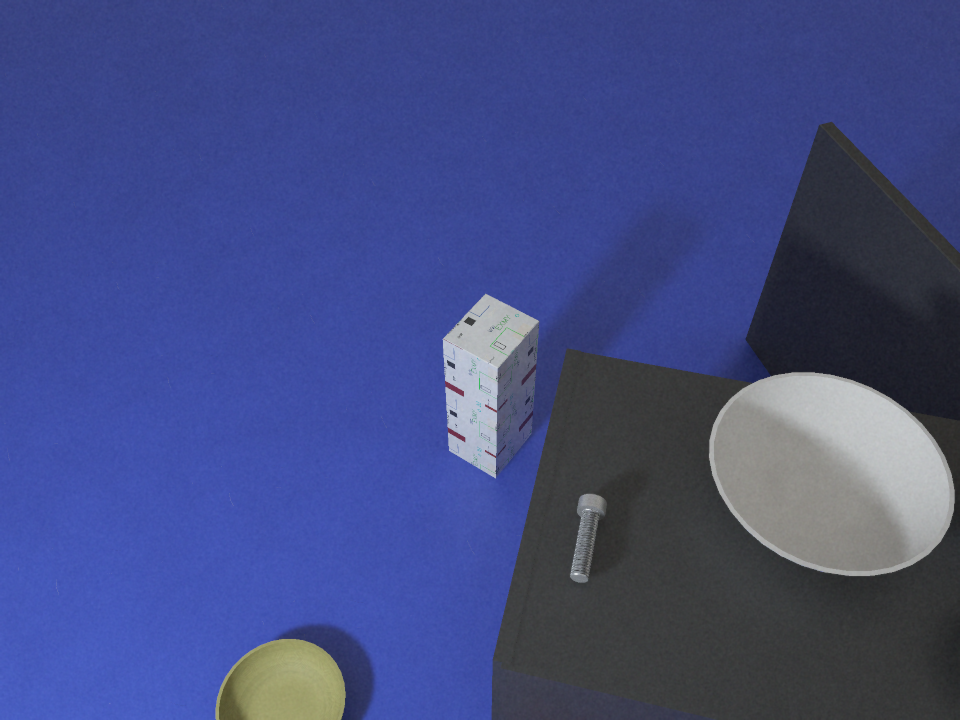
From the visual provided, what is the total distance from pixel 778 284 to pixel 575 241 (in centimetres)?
30.8

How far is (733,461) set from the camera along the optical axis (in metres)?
0.616

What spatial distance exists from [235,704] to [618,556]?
0.442 meters

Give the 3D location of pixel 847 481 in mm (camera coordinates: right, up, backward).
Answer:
(249, -82, -619)

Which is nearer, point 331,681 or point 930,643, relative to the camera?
point 930,643

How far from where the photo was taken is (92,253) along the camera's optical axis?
4.019 feet

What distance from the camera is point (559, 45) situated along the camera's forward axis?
1.531 m

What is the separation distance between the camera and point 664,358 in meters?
1.107

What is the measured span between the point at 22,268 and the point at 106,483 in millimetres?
384

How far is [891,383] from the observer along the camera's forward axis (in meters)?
0.873

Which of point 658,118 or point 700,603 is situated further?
point 658,118

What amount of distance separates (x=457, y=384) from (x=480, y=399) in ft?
0.093

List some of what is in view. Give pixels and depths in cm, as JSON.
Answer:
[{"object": "bolt", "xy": [587, 534], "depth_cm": 58.4}]

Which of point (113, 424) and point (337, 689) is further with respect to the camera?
point (113, 424)

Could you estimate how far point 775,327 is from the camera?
104.7cm

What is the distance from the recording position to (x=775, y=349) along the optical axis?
106.0cm

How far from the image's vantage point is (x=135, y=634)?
0.892 metres

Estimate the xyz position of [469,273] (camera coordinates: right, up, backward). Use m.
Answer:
(-0.014, 0.114, -1.198)
